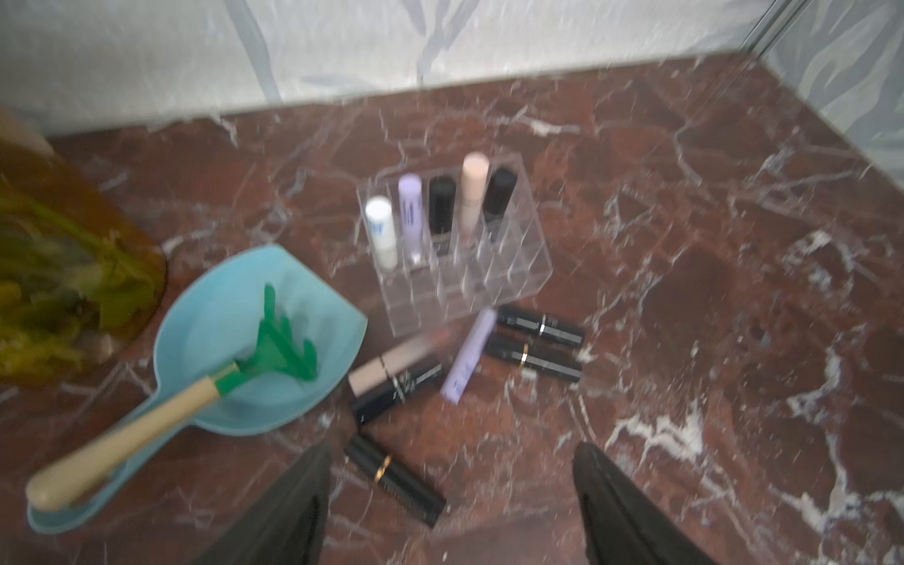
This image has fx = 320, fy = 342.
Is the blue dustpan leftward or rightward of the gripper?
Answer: The blue dustpan is positioned to the gripper's left.
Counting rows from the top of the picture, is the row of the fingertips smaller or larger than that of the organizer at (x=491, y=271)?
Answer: The row number is larger for the fingertips.
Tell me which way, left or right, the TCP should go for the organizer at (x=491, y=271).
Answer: The lateral correction needed for the organizer is to the right.
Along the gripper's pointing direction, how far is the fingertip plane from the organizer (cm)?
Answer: Looking down the gripper's axis, the fingertips are behind the organizer by 21.4 centimeters.
